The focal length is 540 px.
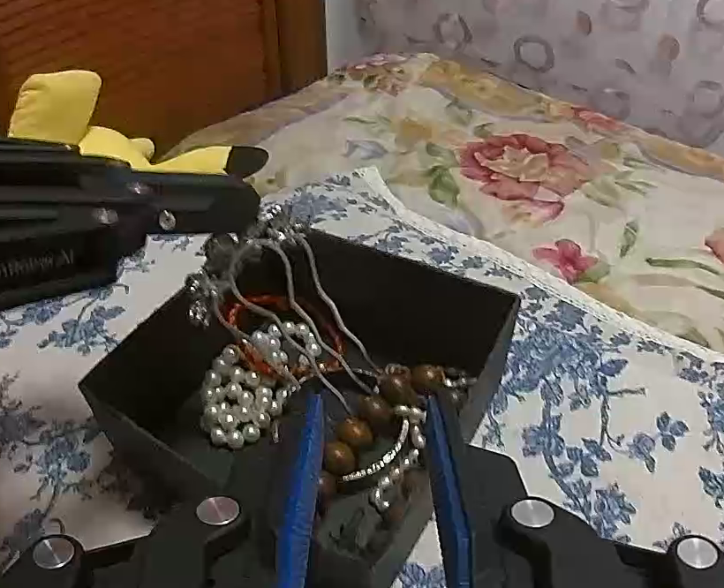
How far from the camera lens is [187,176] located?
0.174 metres

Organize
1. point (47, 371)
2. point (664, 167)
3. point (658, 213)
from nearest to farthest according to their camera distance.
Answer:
point (47, 371) < point (658, 213) < point (664, 167)

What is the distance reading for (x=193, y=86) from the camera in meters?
1.079

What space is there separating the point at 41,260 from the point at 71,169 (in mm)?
73

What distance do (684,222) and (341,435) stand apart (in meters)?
0.881

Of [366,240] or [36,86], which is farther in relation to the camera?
[366,240]

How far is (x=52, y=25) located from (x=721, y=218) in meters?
1.247

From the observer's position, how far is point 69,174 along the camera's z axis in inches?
6.35

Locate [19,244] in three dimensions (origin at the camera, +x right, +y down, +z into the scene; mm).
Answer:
(-72, -10, 98)

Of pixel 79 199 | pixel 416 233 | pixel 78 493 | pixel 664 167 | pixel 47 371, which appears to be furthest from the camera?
pixel 664 167

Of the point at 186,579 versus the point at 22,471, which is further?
the point at 22,471

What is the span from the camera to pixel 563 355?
0.860 ft

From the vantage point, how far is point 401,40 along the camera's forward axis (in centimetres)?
204.1

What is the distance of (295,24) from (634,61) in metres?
1.160

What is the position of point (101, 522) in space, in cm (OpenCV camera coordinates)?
(-11.1, 9.8, 19.8)

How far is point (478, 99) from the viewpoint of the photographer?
3.964 ft

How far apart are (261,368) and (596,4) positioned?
1.863m

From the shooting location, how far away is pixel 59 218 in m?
0.113

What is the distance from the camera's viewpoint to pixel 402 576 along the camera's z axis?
0.183m

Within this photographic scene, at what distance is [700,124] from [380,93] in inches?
48.48

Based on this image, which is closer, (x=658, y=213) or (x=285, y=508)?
(x=285, y=508)

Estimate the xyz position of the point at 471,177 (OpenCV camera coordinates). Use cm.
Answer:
(19.7, -21.1, 95.5)

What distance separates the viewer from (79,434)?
0.760 feet
